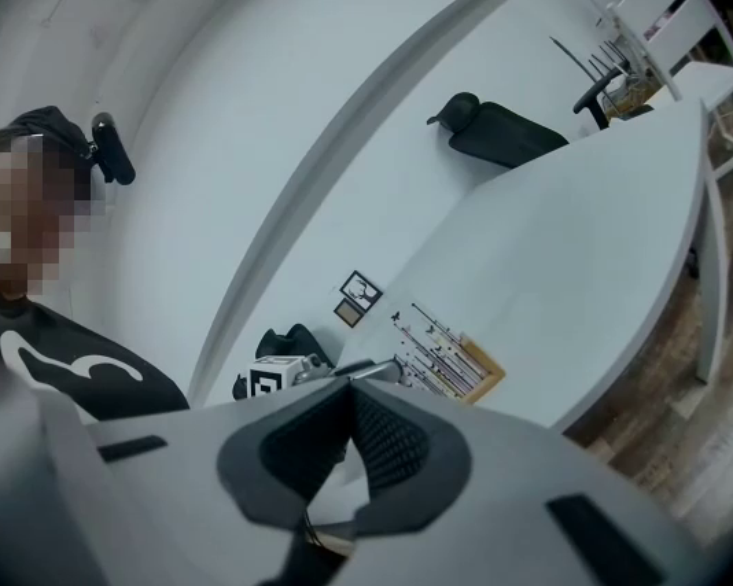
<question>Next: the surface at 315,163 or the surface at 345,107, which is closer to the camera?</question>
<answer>The surface at 345,107</answer>
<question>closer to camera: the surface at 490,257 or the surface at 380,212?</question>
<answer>The surface at 490,257</answer>
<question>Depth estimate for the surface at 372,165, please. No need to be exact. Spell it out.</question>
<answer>Nine hundred one millimetres</answer>
